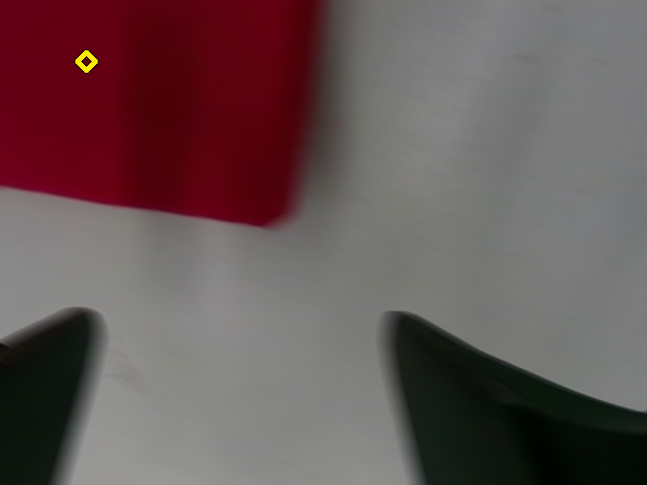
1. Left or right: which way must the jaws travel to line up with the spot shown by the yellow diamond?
left
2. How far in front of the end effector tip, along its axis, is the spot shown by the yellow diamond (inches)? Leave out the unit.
3.3
